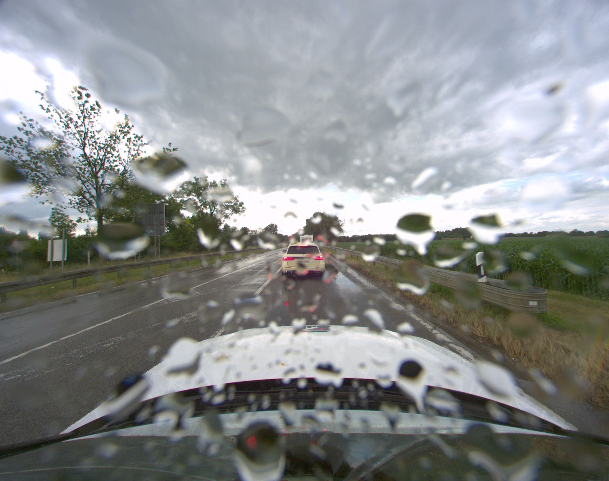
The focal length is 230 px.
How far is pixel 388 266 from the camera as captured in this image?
10.3 meters

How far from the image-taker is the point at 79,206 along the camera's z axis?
1503 cm

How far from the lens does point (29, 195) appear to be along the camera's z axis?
15.9 m

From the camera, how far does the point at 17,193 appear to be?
50.2 feet

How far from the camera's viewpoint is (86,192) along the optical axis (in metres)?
16.1

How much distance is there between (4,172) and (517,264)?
29222mm

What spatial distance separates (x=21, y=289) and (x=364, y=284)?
411 inches

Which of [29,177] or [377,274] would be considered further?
[29,177]

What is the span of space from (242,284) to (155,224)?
15390mm

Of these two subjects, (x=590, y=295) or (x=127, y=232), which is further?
(x=127, y=232)

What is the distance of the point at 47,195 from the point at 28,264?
14.6 metres

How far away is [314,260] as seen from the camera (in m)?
8.86

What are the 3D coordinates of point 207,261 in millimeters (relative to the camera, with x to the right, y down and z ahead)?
(-8309, 1844, 18768)

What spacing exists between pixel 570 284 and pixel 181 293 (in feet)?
46.6

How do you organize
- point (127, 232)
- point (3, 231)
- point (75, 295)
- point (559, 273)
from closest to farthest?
point (75, 295)
point (559, 273)
point (3, 231)
point (127, 232)

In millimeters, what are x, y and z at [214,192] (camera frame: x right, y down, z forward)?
(-13400, -6536, 32417)

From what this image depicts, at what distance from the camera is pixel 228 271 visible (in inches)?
475

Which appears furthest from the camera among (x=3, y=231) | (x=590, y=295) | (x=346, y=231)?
(x=346, y=231)

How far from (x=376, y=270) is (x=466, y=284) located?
562 cm

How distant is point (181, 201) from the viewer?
28.7 metres

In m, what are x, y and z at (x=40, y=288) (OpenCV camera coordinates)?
(-9.64, 1.75, 8.17)

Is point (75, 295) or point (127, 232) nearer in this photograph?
point (75, 295)

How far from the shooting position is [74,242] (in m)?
26.6
